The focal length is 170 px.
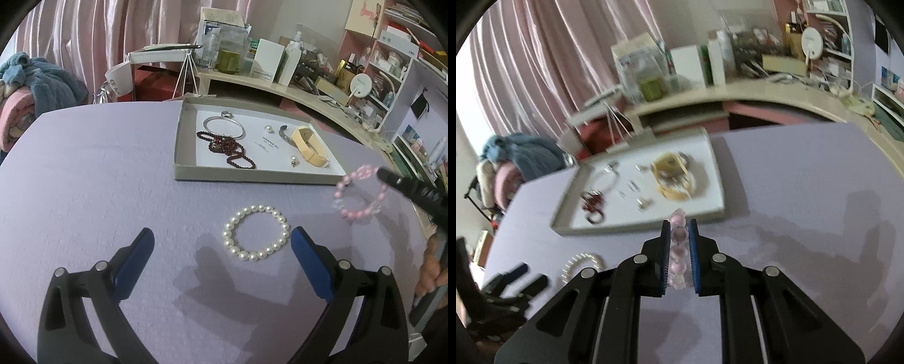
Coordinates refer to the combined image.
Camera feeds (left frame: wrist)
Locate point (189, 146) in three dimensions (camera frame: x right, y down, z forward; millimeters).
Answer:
(-48, -52, 240)

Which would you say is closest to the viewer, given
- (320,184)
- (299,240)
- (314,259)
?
(314,259)

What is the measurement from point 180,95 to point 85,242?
1.895 ft

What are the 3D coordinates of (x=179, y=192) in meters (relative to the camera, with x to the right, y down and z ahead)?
(-0.050, 0.010, 0.190)

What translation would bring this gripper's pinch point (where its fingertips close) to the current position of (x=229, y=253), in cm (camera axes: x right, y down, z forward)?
(0.6, 3.3, 2.5)

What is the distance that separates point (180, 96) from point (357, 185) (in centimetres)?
60.5

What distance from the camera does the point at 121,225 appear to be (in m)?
0.150

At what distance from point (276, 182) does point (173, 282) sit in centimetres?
17.7

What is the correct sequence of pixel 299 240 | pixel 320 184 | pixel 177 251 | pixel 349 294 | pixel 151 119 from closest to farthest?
pixel 349 294, pixel 299 240, pixel 177 251, pixel 320 184, pixel 151 119

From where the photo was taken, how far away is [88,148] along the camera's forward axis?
0.672 feet

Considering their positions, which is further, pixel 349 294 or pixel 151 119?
pixel 151 119

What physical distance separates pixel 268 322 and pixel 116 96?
2.250ft

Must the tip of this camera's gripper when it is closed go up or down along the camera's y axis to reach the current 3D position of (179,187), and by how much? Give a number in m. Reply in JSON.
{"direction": "up", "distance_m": 0.029}

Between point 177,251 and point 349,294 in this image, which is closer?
point 349,294

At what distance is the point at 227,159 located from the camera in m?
0.234

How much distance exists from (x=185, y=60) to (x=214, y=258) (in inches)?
22.72

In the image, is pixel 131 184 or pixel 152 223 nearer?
pixel 152 223

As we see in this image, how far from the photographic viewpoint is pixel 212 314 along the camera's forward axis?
115 mm

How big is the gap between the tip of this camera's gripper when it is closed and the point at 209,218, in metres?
0.049

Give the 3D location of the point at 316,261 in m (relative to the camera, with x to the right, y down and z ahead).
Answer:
(0.048, 0.040, 0.073)

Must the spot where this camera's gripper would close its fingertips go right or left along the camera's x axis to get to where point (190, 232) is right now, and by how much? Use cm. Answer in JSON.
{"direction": "left", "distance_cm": 3.2}

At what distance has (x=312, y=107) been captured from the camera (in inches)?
23.49

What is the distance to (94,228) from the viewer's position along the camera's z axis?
13.8cm

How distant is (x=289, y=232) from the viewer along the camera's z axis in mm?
178

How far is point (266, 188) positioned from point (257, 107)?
199mm

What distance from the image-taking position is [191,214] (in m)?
0.176

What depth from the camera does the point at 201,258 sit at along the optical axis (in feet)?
0.485
